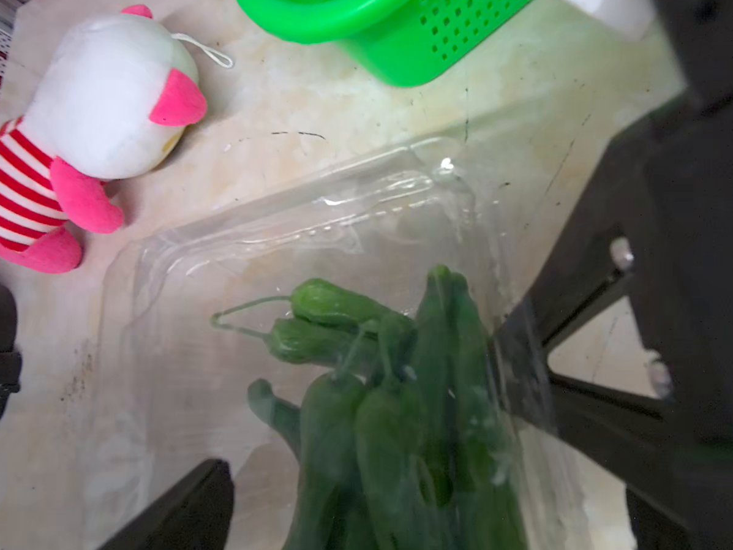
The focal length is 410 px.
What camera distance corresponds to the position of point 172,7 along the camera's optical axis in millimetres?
408

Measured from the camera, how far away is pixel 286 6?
7.24 inches

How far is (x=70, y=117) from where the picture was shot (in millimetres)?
293

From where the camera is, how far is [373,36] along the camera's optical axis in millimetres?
197

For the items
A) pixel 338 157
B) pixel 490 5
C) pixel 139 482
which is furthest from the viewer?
pixel 139 482

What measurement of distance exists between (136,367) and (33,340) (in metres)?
0.124

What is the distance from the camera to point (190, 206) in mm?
329

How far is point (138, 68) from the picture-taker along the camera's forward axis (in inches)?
11.37

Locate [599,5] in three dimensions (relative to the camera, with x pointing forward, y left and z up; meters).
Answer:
(0.089, -0.056, 0.061)

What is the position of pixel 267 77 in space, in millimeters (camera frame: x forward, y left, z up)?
(322, 73, 143)

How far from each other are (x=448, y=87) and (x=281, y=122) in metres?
0.126

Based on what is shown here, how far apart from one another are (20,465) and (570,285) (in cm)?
41.6

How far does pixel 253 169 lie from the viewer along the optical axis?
308 mm

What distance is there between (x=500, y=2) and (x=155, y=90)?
0.750ft

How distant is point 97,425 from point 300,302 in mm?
249

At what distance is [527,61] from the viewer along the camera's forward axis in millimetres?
225

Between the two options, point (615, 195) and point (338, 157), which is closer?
point (615, 195)

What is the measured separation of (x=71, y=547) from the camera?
1.017ft

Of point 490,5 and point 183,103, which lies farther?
point 183,103

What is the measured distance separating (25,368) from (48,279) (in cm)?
6.8

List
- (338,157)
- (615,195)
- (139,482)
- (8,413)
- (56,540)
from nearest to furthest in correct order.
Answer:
(615,195)
(338,157)
(139,482)
(56,540)
(8,413)

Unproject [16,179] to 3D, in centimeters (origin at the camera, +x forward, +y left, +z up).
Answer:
(31.9, 23.7, 6.3)
